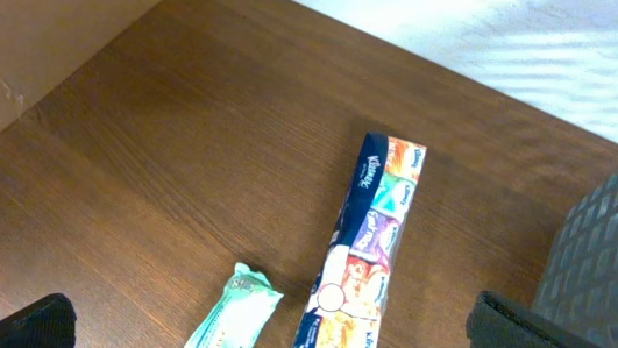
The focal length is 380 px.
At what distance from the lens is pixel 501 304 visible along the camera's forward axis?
0.294 feet

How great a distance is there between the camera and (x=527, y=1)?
1.533 ft

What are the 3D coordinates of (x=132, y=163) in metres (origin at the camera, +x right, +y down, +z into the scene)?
(-0.240, -0.014, 0.497)

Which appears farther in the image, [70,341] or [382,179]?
[382,179]

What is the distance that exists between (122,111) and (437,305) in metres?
0.492

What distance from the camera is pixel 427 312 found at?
419 millimetres

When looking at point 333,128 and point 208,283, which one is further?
point 333,128

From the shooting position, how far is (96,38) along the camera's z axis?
58.3cm

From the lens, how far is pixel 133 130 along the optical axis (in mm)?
523

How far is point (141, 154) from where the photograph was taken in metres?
0.505

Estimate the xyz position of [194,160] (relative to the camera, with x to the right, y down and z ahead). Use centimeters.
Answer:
(-15.4, -1.9, 50.3)

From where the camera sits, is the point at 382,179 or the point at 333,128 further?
the point at 333,128

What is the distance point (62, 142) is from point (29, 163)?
5.0cm

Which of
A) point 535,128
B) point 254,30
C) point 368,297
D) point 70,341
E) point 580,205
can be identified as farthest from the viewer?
point 254,30

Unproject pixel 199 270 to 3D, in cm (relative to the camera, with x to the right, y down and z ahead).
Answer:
(-12.8, 11.2, 43.1)

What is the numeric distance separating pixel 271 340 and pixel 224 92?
352mm

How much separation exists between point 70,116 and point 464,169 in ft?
1.839

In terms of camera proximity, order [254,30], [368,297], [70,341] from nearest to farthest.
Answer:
1. [70,341]
2. [368,297]
3. [254,30]

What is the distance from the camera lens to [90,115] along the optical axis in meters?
0.535

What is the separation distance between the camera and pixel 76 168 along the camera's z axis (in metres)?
0.491

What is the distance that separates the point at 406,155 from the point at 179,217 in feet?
0.936

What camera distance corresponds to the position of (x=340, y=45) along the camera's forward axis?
0.614 meters

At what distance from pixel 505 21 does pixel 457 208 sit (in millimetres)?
248
